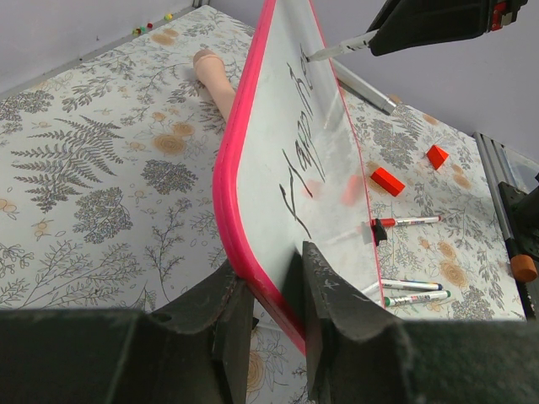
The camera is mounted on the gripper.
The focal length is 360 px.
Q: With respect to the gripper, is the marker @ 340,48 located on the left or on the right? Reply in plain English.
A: Relative to my fingers, the marker @ 340,48 is on my right.
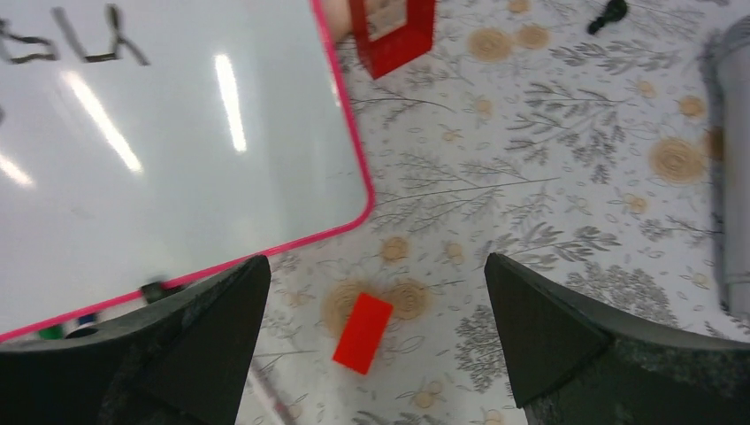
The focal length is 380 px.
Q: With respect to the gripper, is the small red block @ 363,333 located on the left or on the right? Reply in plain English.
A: Relative to my fingers, the small red block @ 363,333 is on my left.
